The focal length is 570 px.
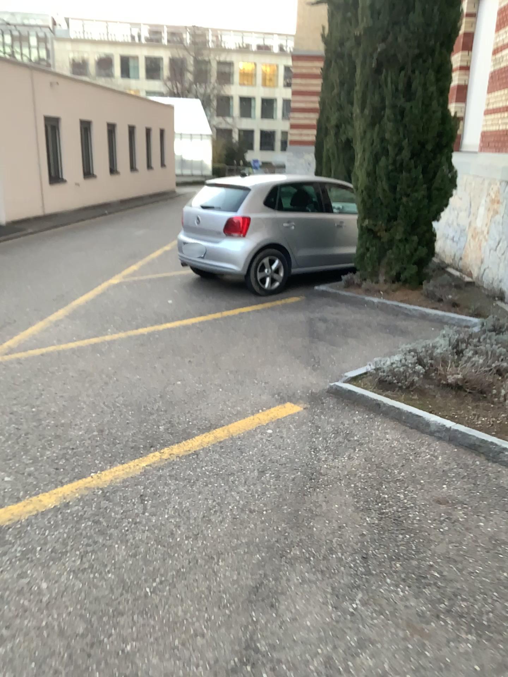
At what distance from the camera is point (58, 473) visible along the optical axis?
293 cm

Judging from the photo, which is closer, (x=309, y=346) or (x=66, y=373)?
(x=66, y=373)

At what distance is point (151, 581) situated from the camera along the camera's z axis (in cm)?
219

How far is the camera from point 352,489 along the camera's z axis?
282 centimetres

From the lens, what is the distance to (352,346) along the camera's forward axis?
487 centimetres

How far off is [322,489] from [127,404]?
1.53m

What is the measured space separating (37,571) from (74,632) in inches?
14.6

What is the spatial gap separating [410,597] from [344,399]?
5.96 ft

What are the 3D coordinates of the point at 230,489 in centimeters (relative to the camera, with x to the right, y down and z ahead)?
(-11, 79, 283)

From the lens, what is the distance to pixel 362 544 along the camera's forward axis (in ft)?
7.91

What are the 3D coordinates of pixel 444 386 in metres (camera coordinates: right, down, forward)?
(1.31, 0.38, 3.88)

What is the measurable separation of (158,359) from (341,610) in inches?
112

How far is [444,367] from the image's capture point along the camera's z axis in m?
3.98

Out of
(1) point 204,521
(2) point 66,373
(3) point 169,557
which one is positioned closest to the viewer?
(3) point 169,557

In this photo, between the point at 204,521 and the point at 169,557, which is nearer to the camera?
the point at 169,557

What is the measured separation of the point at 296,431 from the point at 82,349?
7.26ft

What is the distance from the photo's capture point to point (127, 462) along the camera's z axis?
295 cm

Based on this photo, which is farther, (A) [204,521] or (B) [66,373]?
(B) [66,373]

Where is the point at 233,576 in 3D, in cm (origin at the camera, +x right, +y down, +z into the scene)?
(-8, 97, 223)

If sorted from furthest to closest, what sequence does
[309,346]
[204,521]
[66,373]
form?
[309,346], [66,373], [204,521]

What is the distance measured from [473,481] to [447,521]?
41 cm

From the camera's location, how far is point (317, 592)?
2.15 metres

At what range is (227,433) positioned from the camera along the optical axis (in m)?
3.37
